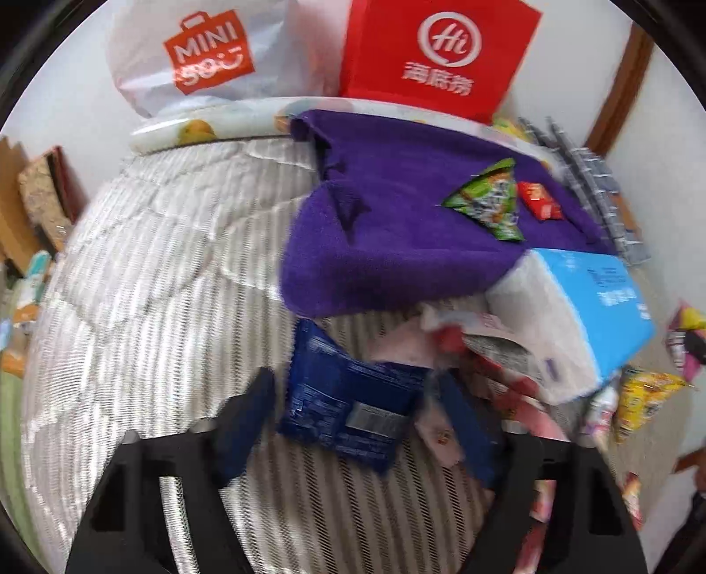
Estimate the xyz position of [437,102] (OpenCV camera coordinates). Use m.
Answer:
(0.114, -0.255, 0.299)

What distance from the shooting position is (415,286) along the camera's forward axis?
0.14 meters

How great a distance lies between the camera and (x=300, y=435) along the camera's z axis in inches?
3.95

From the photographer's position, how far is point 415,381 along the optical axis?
10.8cm

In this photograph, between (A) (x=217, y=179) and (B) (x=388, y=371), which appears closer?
(B) (x=388, y=371)

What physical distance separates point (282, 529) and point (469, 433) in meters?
0.09

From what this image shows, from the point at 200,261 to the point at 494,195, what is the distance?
0.711 feet

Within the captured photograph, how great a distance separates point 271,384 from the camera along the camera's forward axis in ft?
0.34

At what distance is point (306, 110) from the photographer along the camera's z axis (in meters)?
0.23

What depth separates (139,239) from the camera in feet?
0.52

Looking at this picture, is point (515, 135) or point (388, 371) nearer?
point (388, 371)

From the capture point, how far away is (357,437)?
0.331ft

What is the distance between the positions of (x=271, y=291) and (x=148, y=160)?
0.24m

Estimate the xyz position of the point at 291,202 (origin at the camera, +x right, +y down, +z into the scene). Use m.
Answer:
(-0.048, -0.065, 0.199)

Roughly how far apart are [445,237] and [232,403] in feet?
0.57

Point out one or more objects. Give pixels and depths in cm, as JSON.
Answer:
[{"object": "striped bed", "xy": [154, 287], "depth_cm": 13.8}, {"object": "blue tissue pack", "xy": [588, 310], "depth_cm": 10.5}, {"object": "dark blue snack packet", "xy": [349, 407], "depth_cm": 10.2}]

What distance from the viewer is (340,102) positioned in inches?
9.54

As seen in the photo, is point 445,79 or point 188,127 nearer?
point 188,127
